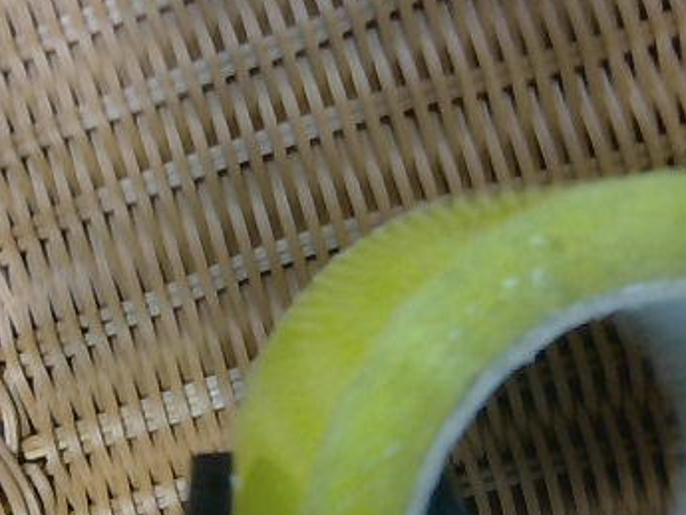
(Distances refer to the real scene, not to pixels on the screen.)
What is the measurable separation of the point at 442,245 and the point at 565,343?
79 millimetres

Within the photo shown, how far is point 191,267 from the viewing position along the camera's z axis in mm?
215

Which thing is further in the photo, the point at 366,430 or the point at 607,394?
the point at 607,394

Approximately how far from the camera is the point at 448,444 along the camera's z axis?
13.4 centimetres

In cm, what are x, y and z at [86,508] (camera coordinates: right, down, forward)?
(-6.1, 6.0, 21.6)

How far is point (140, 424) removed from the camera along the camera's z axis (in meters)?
0.214

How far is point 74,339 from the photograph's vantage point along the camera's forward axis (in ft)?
0.698

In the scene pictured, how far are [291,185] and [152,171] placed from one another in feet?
0.106

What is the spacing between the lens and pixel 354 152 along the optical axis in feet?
0.700

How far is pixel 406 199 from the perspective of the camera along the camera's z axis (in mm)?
214

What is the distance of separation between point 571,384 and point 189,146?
0.103 metres

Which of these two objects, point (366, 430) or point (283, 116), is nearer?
point (366, 430)

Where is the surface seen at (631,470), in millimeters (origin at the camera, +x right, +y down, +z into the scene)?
(65, 48, 217)

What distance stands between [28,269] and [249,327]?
0.054 metres

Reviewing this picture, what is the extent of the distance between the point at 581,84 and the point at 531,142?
0.016m

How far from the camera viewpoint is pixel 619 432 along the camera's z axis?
8.52 inches

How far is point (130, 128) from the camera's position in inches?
8.32

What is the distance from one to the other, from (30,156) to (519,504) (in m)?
0.139

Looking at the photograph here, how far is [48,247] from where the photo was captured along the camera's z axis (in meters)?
0.215

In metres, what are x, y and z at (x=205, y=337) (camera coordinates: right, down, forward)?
(-0.032, 0.019, 0.214)

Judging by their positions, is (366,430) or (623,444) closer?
(366,430)
